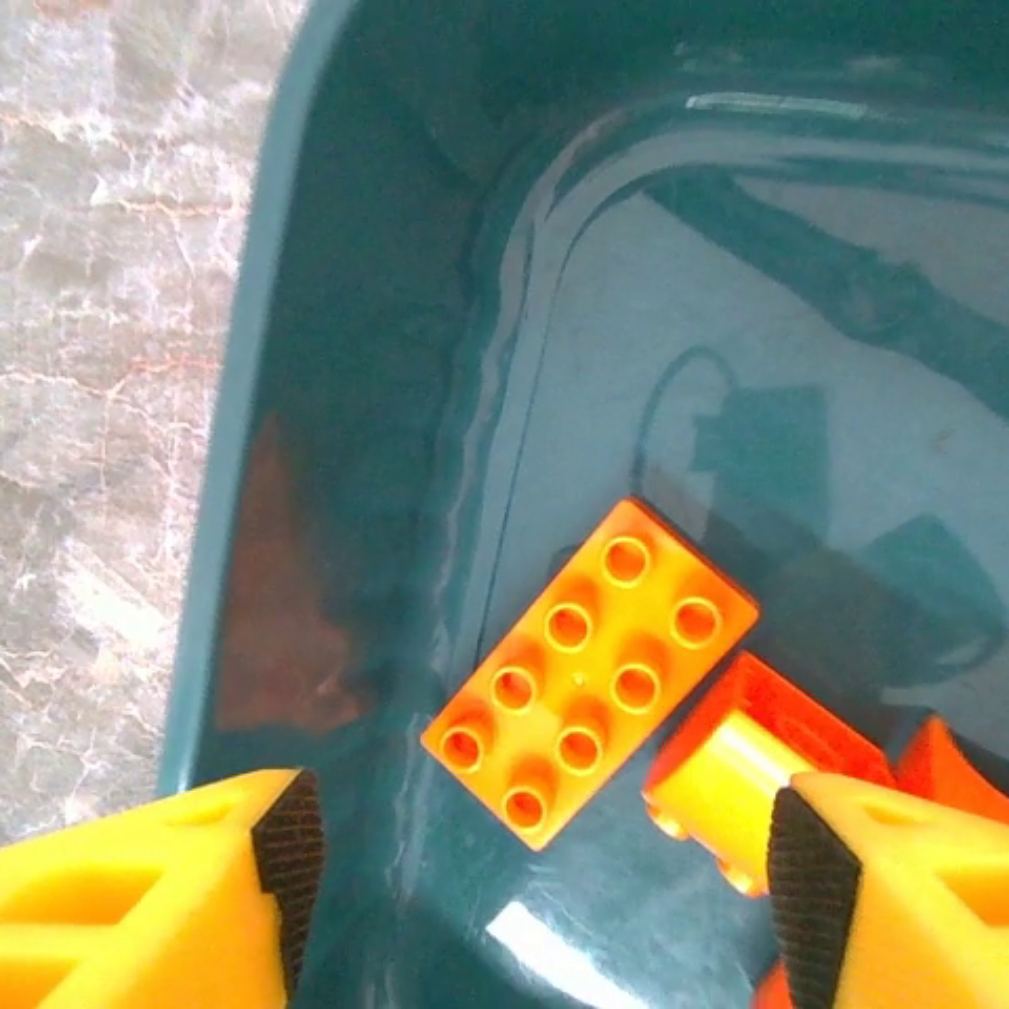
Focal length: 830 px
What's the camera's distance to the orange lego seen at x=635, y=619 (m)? about 0.148m
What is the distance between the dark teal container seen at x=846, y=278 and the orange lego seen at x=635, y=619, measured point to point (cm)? about 7.1cm
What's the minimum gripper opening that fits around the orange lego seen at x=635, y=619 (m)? about 0.031m
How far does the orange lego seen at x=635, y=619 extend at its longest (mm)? about 62mm
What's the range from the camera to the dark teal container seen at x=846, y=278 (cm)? about 14.6cm
